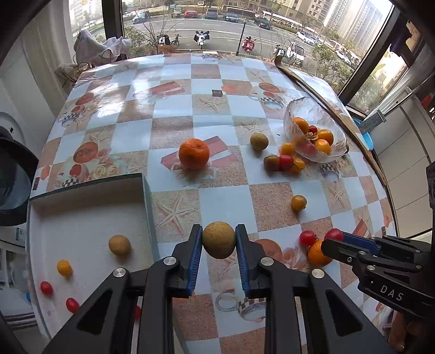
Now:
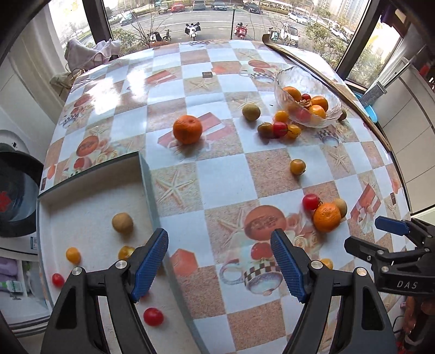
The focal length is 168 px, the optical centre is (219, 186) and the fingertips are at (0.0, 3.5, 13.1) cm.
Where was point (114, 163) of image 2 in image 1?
[116, 181]
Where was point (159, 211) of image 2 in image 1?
[158, 237]
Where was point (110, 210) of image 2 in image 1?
[107, 228]
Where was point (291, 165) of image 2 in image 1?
[292, 200]
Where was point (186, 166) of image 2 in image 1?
[189, 193]
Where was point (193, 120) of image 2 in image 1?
[201, 146]
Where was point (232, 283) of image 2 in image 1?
[227, 310]
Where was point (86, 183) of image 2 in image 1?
[84, 195]
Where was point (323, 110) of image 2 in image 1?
[328, 144]
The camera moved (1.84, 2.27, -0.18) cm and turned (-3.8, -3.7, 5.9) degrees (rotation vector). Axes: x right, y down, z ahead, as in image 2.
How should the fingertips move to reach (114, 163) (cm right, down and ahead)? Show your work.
Match in image 1: (116, 181)
Lens distortion: too large to triangulate
Depth: about 17.7 cm
Right of the camera: about -12.9 cm
Down from the camera: about -2.8 cm
Offset = (right, down, depth) - fingertips = (-12.9, -2.8, 17.7) - (0.0, 3.5, 13.1) = (-12.9, -6.3, 4.6) cm
Is that point where the fingertips would close? no
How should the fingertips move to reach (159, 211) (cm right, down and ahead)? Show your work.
Match in image 1: (158, 237)
Lens distortion: too large to triangulate
Depth: about 18.8 cm
Right of the camera: about -7.0 cm
Down from the camera: about 3.1 cm
Offset = (right, down, depth) - fingertips = (-7.0, 3.1, 18.8) - (0.0, 3.5, 13.1) = (-7.0, -0.4, 5.7) cm
Is that point where the fingertips would close? no
